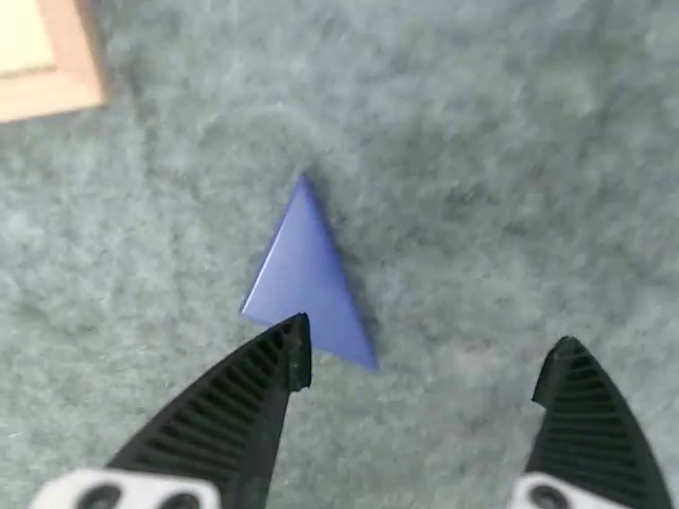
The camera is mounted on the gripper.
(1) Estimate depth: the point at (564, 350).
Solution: roughly 0.111 m
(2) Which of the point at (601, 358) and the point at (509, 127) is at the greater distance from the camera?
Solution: the point at (601, 358)
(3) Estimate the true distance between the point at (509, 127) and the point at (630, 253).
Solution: roughly 0.057 m
